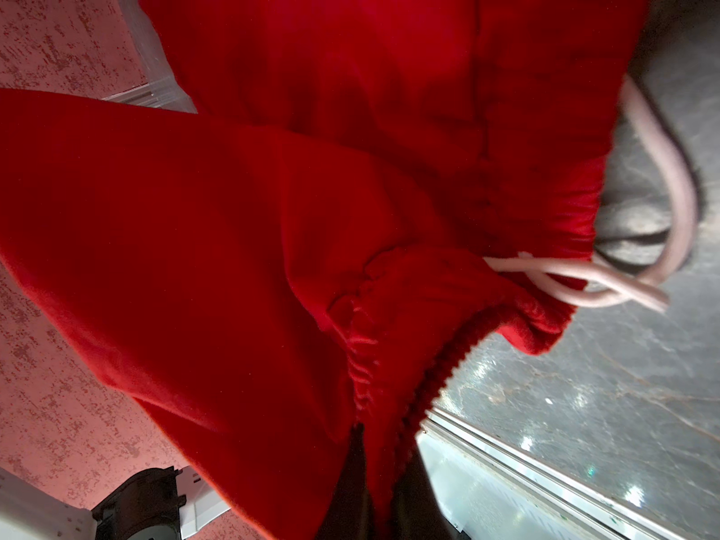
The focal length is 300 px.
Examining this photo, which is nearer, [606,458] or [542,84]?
[542,84]

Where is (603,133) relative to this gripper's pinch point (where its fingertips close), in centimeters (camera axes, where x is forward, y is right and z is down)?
(-0.9, 6.9, -8.7)

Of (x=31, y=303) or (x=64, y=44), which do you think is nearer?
(x=64, y=44)

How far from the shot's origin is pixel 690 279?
99mm

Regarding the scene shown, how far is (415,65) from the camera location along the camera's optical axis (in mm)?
105

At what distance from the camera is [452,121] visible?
0.359 ft

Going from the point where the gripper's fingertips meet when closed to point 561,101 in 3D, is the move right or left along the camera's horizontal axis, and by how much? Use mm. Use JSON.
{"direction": "right", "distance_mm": 57}

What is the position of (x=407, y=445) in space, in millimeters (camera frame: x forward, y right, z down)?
(70, 11, 38)

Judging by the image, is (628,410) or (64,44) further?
(64,44)

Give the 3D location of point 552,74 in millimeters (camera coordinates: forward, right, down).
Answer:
(85, 57, -54)

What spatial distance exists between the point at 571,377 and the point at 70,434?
91.3 centimetres

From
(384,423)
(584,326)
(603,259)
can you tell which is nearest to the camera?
(384,423)

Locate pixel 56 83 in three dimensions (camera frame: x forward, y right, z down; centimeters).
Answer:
(60.5, -57.7, -33.3)

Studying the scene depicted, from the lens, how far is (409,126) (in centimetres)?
12.3

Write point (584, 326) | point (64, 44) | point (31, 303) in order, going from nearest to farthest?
point (584, 326) < point (64, 44) < point (31, 303)

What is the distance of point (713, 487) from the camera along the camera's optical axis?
0.451 feet

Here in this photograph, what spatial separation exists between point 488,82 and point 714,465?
190 mm

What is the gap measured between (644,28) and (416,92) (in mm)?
66

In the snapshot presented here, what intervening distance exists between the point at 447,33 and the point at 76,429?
929 mm

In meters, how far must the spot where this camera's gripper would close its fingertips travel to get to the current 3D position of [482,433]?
0.29

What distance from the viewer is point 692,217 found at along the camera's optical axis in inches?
3.52

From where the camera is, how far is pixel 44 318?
667 mm

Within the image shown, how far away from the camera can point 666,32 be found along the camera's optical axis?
7.3cm

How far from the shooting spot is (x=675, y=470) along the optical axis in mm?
150

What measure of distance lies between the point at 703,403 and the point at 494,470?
282 millimetres

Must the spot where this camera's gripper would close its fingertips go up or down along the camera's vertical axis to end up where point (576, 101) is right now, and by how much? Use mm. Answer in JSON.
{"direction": "up", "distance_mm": 95}

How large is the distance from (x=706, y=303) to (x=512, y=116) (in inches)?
3.65
